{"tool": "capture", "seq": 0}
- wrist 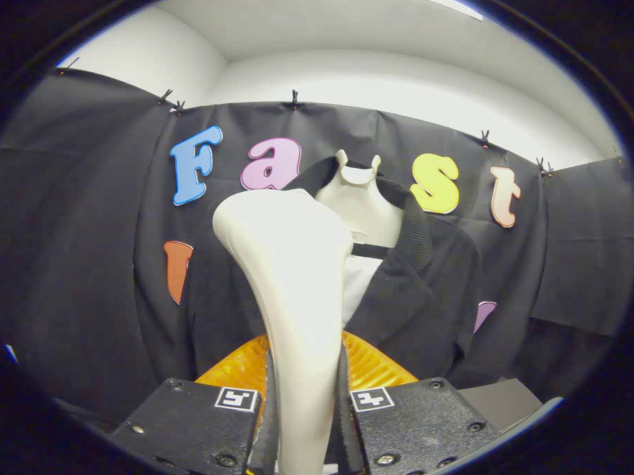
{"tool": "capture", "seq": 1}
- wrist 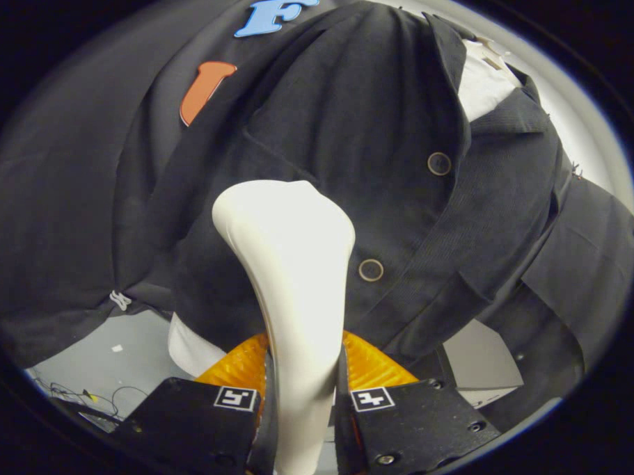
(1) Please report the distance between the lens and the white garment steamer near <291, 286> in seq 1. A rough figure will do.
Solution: 11 centimetres from the camera.
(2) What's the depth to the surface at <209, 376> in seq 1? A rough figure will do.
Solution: 7 centimetres or so.
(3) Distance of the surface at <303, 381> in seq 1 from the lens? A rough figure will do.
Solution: Estimated at 9 centimetres.
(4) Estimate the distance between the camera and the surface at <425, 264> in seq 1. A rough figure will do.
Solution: Roughly 18 centimetres from the viewpoint.
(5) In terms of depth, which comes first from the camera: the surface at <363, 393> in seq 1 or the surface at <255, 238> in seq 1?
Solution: The surface at <363, 393> in seq 1 is the nearer one.
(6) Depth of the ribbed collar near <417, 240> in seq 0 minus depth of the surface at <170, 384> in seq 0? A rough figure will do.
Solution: Estimated 17 centimetres.
